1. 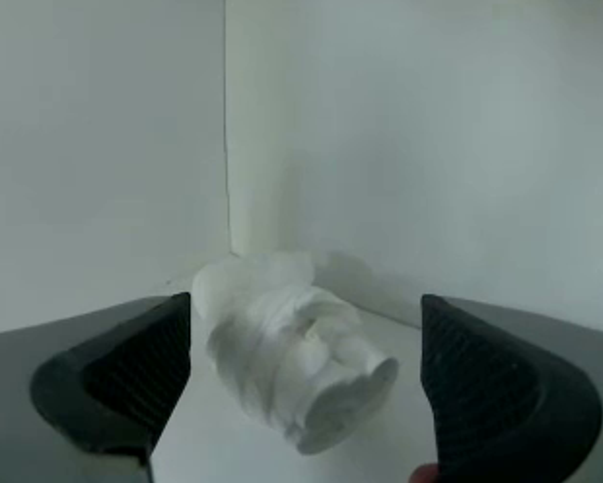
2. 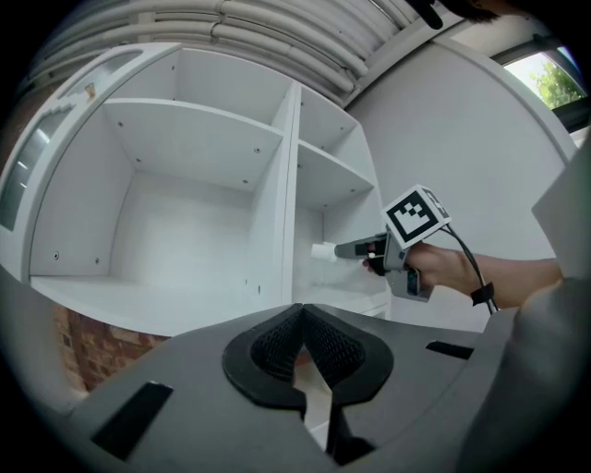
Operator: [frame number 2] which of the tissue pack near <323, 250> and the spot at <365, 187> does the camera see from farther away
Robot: spot at <365, 187>
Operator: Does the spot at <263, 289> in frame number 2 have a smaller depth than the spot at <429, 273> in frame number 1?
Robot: no
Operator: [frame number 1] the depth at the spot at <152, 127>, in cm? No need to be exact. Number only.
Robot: 15
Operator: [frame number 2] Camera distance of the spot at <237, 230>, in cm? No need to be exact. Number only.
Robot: 38
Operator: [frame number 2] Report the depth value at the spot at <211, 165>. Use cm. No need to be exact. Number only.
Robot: 29
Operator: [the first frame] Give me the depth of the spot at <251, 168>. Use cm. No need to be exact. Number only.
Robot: 20
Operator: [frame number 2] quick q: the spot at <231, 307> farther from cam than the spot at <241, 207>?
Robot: no
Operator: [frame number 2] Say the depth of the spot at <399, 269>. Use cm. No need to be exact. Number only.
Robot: 17
